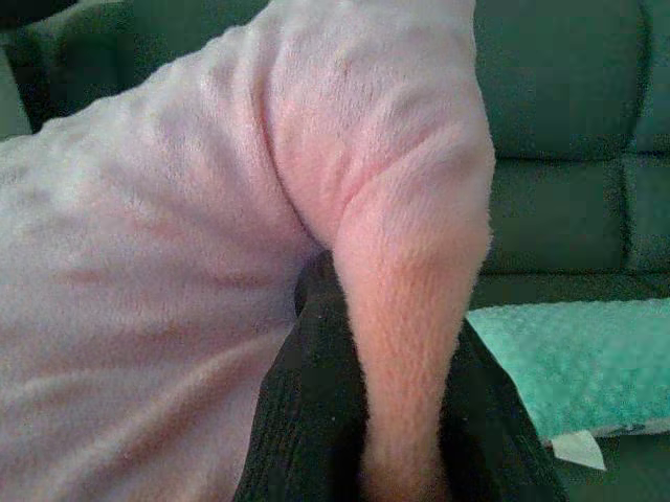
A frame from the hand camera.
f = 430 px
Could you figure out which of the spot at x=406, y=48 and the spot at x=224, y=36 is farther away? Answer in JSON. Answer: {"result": "spot at x=224, y=36"}
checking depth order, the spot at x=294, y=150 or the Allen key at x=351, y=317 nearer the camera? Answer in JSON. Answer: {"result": null}
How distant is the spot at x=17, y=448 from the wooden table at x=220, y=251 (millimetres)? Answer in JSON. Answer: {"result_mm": null}
